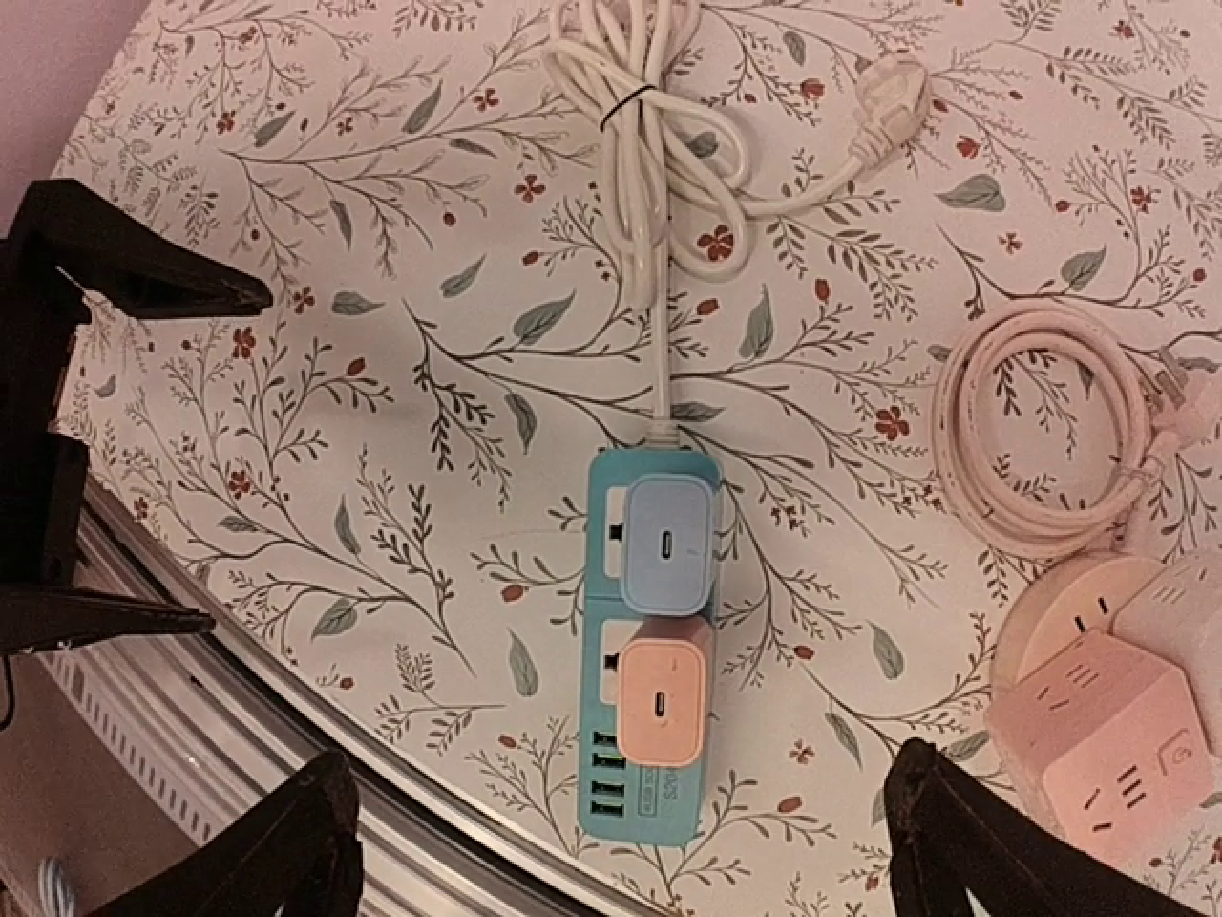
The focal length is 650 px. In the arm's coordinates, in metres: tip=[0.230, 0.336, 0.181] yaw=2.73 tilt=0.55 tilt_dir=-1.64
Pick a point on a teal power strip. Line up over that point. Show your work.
Teal power strip: at (631, 803)
Spot straight below the gripper: (685, 654)
Offset right in the image ≈ -0.026 m
Offset up in the image ≈ -0.073 m
Image right, in the arm's axes = (cos(yaw), sin(yaw)) = (cos(2.73), sin(2.73)) = (-0.916, 0.400)
Image up, in the arm's axes = (-sin(yaw), cos(yaw)) = (-0.400, -0.916)
Move = offset right · image right + offset up · image up = -0.026 · (-0.916, 0.400) + (-0.073) · (-0.400, -0.916) = (0.053, 0.056) m
Goal = tip + move = (0.230, 0.336) + (0.053, 0.056) = (0.283, 0.392) m
Distance to move = √(0.053² + 0.056²) = 0.077 m
Already lined up (within 0.02 m)? 0.077 ≥ 0.02, so no
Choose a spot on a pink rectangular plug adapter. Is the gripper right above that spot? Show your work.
Pink rectangular plug adapter: at (669, 658)
Spot straight below the gripper: (685, 654)
Offset right in the image ≈ -0.006 m
Offset up in the image ≈ -0.001 m
Image right, in the arm's axes = (cos(yaw), sin(yaw)) = (cos(2.73), sin(2.73)) = (-0.916, 0.400)
Image up, in the arm's axes = (-sin(yaw), cos(yaw)) = (-0.400, -0.916)
Move = offset right · image right + offset up · image up = -0.006 · (-0.916, 0.400) + (-0.001) · (-0.400, -0.916) = (0.006, -0.001) m
Goal = tip + move = (0.230, 0.336) + (0.006, -0.001) = (0.236, 0.335) m
Distance to move = √(0.006² + (-0.001)²) = 0.006 m
Lined up (within 0.02 m)? 0.006 < 0.02, so yes
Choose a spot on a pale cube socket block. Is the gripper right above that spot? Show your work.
Pale cube socket block: at (1096, 736)
Spot straight below the gripper: (685, 654)
Offset right in the image ≈ 0.129 m
Offset up in the image ≈ -0.031 m
Image right, in the arm's axes = (cos(yaw), sin(yaw)) = (cos(2.73), sin(2.73)) = (-0.916, 0.400)
Image up, in the arm's axes = (-sin(yaw), cos(yaw)) = (-0.400, -0.916)
Move = offset right · image right + offset up · image up = 0.129 · (-0.916, 0.400) + (-0.031) · (-0.400, -0.916) = (-0.106, 0.080) m
Goal = tip + move = (0.230, 0.336) + (-0.106, 0.080) = (0.124, 0.416) m
Distance to move = √((-0.106)² + 0.080²) = 0.133 m
Lined up (within 0.02 m)? 0.133 ≥ 0.02, so no
